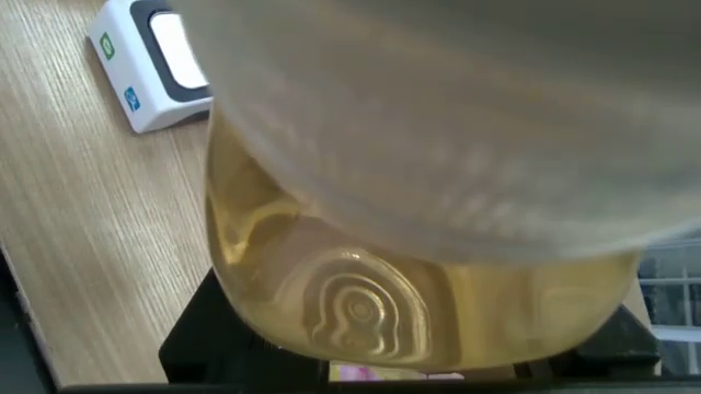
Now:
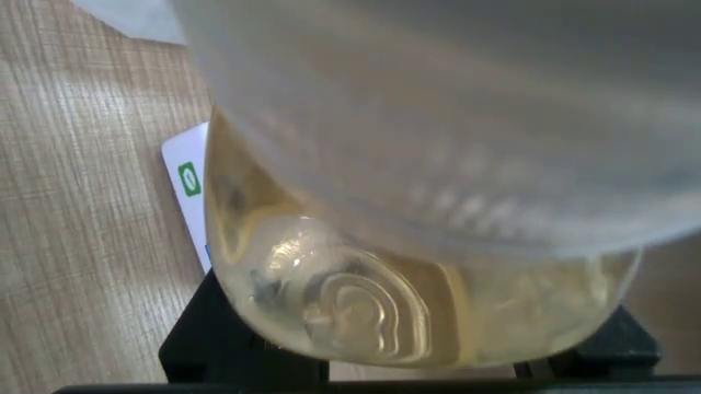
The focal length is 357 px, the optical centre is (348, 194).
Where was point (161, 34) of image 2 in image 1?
out of view
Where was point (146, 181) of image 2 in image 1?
[82, 56]
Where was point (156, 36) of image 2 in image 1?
out of view
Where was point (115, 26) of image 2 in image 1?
out of view
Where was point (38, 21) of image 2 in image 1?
out of view
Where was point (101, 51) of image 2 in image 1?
out of view
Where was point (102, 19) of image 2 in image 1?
out of view
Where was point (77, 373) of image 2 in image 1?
[42, 162]
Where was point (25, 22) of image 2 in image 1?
out of view
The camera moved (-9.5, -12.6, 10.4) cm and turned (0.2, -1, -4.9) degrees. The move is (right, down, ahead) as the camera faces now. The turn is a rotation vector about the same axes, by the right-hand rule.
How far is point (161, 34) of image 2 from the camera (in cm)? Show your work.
In image 1: out of view, so can't triangulate
Depth: about 19.9 cm
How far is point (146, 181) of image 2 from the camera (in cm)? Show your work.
In image 1: (82, 56)
Lens distortion: small
With the camera's turn undone = (82, 56) rotated by (-0.2, 1, 4.9) degrees = (104, 37)
Shift in y = 37 - 181 = -144 px
Pixels from centre = 37 - 194 = -157 px
Depth = (focal length * move down - pixels from centre * move ahead) / shift = (357 * (-12.6) - (-157) * 10.4) / (-144) = (-4498.2 - (-1632.8)) / (-144) = -2865.4 / (-144) = 19.9 cm
